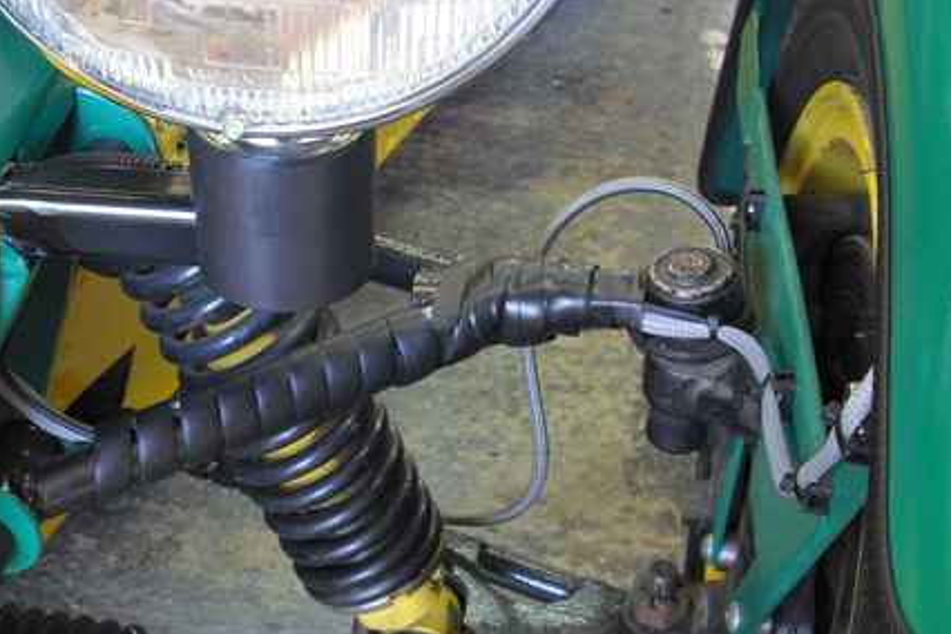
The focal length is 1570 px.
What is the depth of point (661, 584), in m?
0.713
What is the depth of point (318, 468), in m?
0.617
